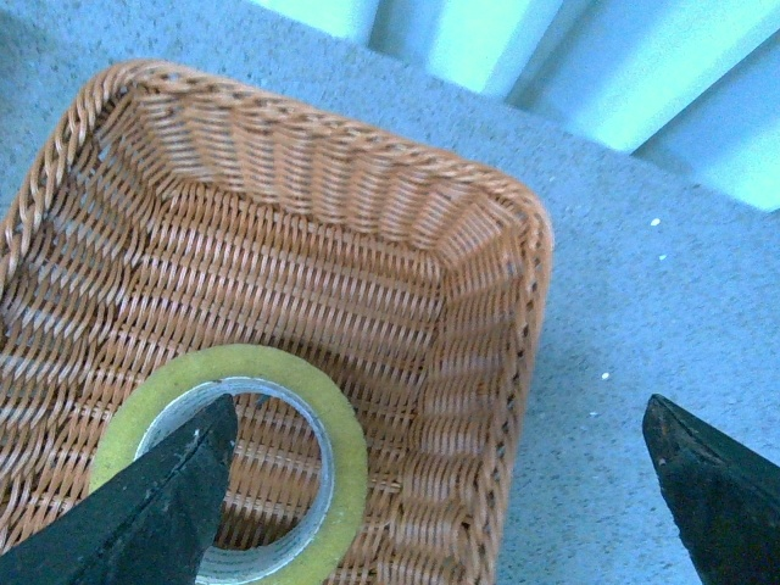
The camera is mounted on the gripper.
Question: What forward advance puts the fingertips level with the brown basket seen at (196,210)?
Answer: 0.191 m

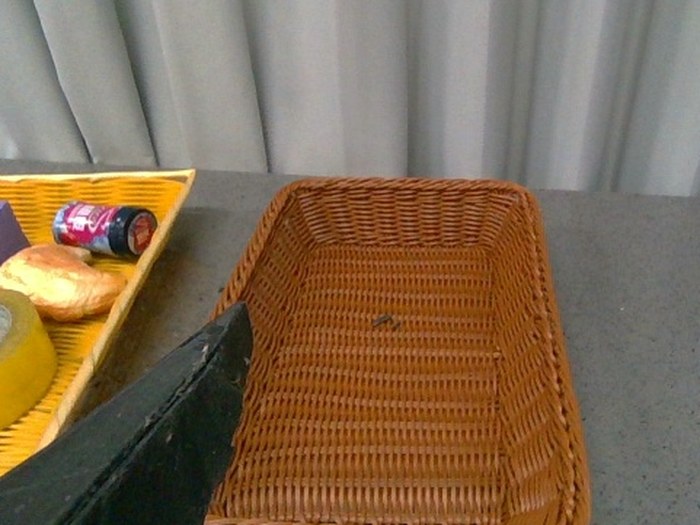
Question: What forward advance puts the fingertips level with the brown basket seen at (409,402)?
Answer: 0.200 m

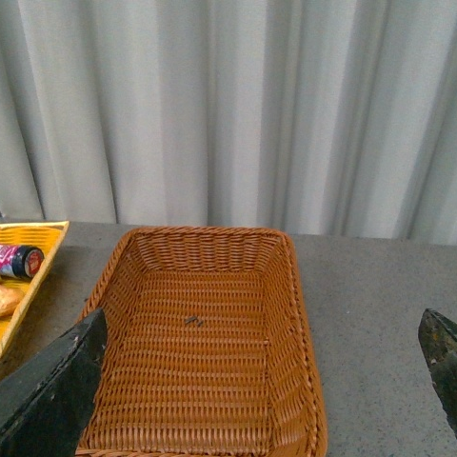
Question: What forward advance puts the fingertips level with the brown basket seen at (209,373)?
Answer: 0.201 m

